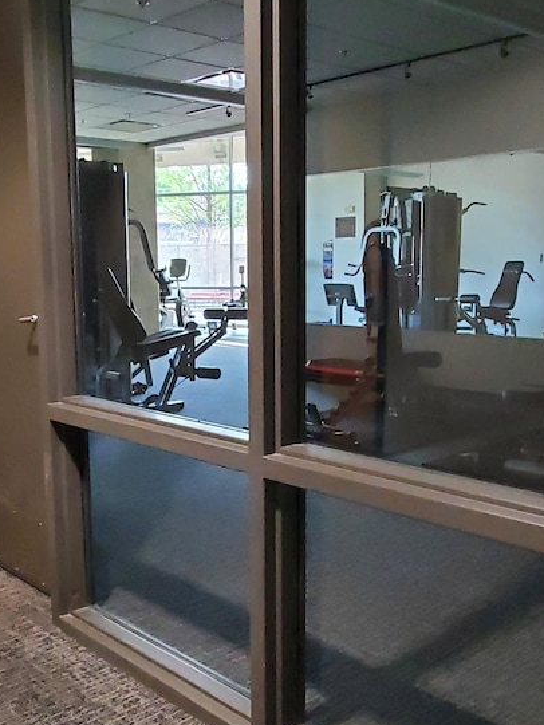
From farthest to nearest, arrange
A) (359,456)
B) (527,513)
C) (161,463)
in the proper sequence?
(161,463) → (359,456) → (527,513)

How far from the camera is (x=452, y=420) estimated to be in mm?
6103

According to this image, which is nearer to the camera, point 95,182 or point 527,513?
point 527,513

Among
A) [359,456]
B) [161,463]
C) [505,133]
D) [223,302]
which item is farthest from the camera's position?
[505,133]

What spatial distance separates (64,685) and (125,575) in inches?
32.0

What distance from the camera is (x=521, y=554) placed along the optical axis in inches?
135

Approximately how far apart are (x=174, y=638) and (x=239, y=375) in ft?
3.22

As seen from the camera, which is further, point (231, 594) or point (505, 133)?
point (505, 133)

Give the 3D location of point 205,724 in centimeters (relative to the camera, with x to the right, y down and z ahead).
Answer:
(-20, 107, 222)

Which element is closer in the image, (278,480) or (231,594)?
(278,480)

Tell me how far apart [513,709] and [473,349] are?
4834 millimetres

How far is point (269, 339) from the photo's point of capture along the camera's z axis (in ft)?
6.57

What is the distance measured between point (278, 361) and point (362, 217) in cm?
467

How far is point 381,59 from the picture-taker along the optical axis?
7.39m

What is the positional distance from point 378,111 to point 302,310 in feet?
21.0

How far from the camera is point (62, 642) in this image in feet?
8.88

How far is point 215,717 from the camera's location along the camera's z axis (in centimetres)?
220

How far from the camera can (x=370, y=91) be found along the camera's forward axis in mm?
7691

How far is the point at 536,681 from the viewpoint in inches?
99.1

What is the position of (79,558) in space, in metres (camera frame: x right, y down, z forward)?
(-0.73, 0.74, 2.87)

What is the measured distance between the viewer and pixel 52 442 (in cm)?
278

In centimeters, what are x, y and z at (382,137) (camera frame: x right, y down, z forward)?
(111, -228, 804)

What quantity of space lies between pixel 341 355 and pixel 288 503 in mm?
3095
